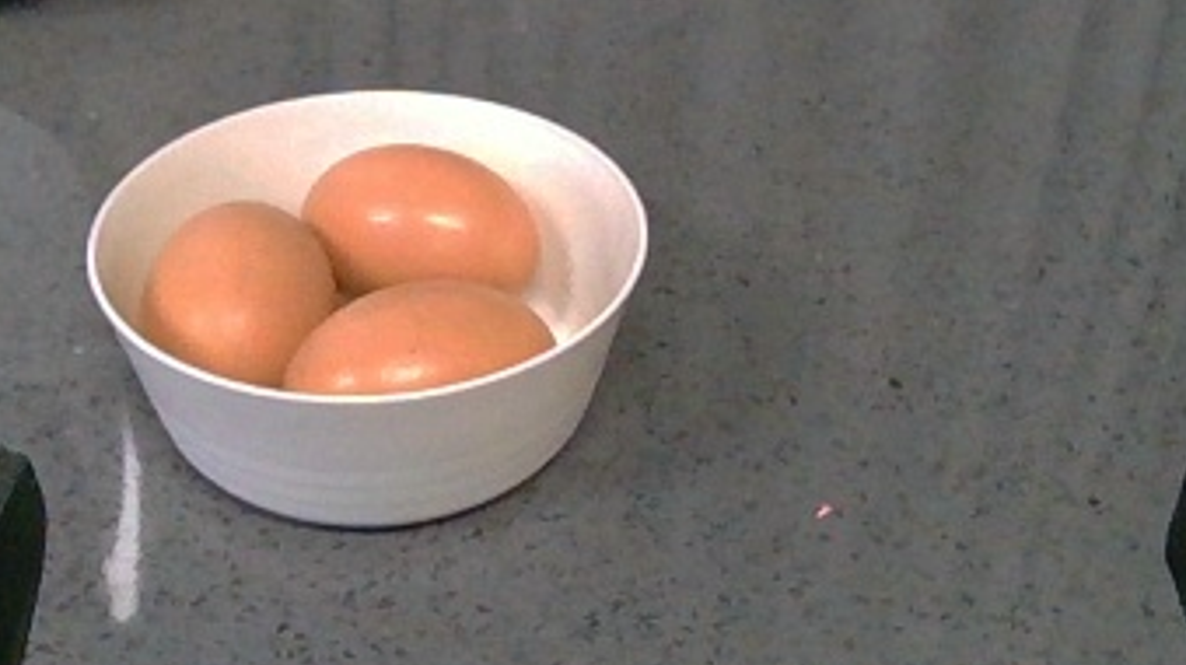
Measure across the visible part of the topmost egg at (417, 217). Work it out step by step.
True span: about 5.4 cm
Opposite edges: (302, 215), (533, 219)
Apparent span = sqrt((533 - 302)^2 + (219 - 215)^2) = 231 px
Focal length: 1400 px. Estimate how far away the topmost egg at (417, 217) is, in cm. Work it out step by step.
Depth = focal length * true span / apparent span = 1400 * 5.4 / 231 = 32.7 cm
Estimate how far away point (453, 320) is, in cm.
27.6
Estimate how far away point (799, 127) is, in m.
0.436
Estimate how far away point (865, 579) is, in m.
0.275
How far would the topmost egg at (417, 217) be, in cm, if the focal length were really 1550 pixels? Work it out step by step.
Depth = focal length * true span / apparent span = 1550 * 5.4 / 231 = 36.2 cm
